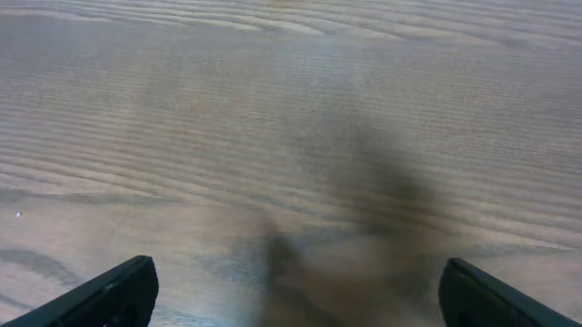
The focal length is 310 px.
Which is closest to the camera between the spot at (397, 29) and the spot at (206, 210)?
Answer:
the spot at (206, 210)
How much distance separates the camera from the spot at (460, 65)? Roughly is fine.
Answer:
261 millimetres
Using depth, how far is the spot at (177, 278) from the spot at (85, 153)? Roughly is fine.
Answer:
130 millimetres
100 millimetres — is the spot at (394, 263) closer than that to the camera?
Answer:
no
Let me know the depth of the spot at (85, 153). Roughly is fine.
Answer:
243 millimetres
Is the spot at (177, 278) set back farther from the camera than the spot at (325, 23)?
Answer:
no
